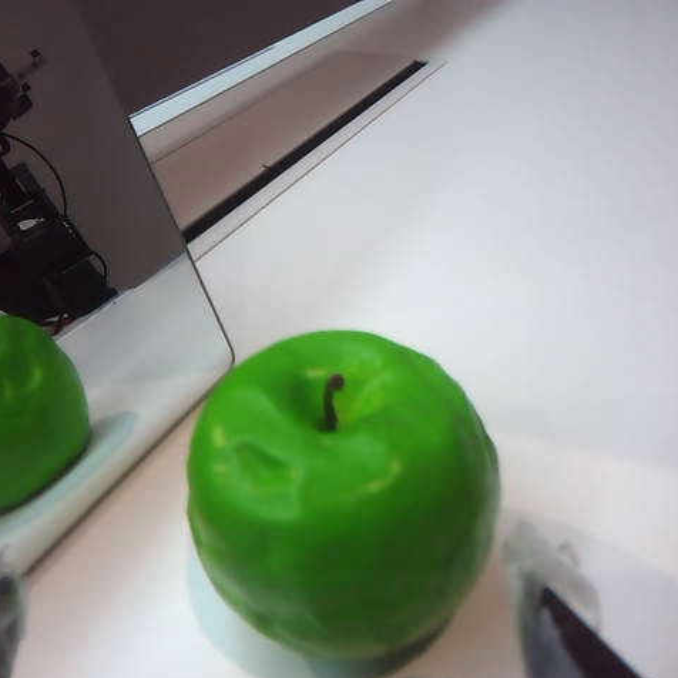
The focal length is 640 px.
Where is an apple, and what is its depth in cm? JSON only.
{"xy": [342, 490], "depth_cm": 13.4}
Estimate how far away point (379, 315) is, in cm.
29.4
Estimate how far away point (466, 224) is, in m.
0.355
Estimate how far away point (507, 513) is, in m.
0.207
